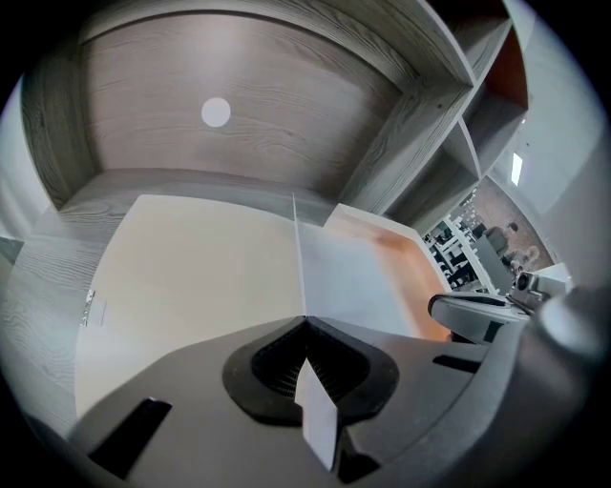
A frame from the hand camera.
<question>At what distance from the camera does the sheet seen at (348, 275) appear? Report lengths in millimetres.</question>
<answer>209 millimetres</answer>
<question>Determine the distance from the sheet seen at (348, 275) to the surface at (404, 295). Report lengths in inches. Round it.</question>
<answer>5 inches</answer>
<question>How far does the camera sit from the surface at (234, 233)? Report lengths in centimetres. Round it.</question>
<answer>17 centimetres</answer>
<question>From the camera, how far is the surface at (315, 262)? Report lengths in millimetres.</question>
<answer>194 millimetres</answer>
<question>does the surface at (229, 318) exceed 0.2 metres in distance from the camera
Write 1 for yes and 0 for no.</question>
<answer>0</answer>
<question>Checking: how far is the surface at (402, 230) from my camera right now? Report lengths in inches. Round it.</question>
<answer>10 inches</answer>
